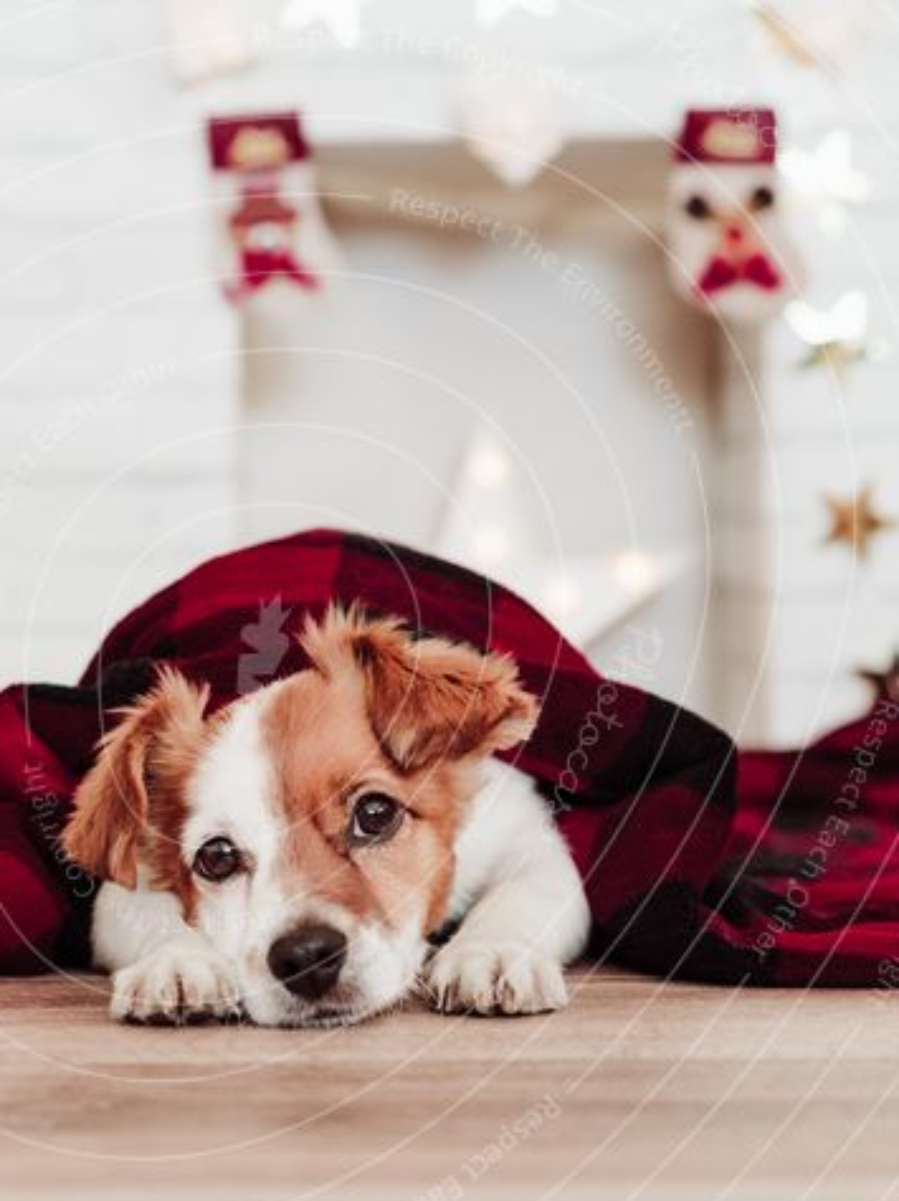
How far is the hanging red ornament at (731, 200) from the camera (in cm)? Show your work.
Edges: (713, 107), (740, 321)
Actual span: about 36.2 cm
Apparent span = sqrt((740 - 713)^2 + (321 - 107)^2) = 216 px
Focal length: about 1890 px
Depth = focal length * actual span / apparent span = 1890 * 36.2 / 216 = 316.8 cm
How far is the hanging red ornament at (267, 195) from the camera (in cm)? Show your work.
Edges: (256, 113), (280, 288)
Actual span: about 29.9 cm
Apparent span = sqrt((280 - 256)^2 + (288 - 113)^2) = 177 px
Depth = focal length * actual span / apparent span = 1890 * 29.9 / 177 = 319.3 cm
